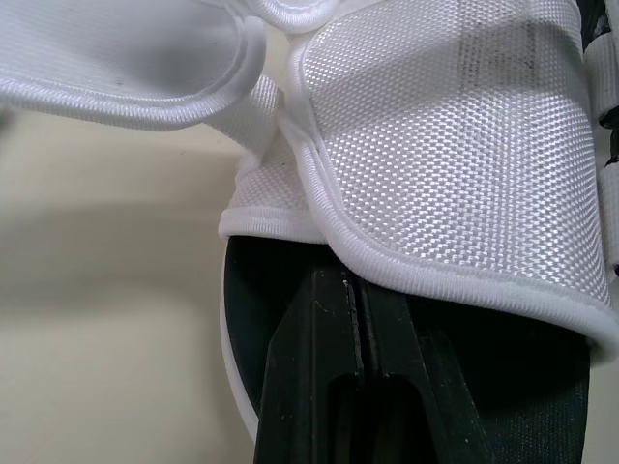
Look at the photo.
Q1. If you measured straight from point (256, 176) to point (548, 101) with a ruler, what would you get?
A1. 7.1 cm.

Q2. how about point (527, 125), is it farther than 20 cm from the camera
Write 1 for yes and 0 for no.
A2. 0

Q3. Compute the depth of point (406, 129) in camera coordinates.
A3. 8.2 cm.

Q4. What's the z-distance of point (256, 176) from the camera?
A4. 10.2 cm.

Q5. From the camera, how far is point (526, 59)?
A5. 8.4 cm.

